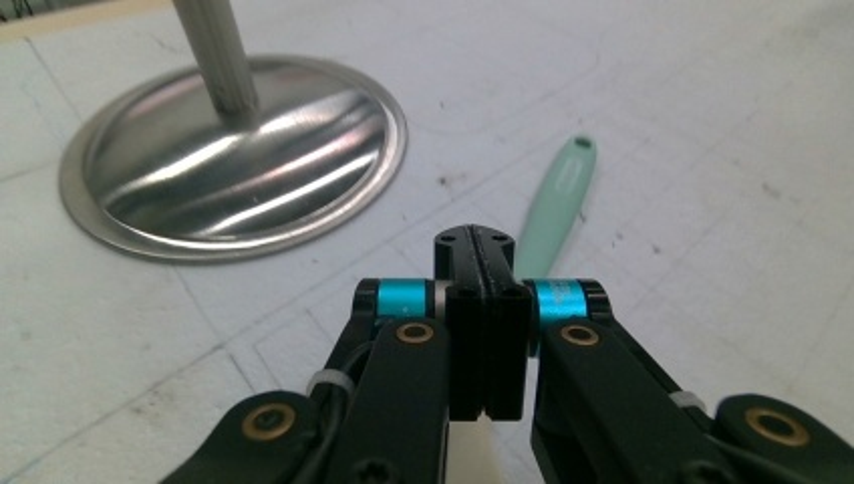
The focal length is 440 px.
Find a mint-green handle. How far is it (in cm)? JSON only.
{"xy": [556, 206], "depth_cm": 17.9}
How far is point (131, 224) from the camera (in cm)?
16.0
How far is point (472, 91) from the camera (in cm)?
24.0
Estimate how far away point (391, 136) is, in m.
0.21
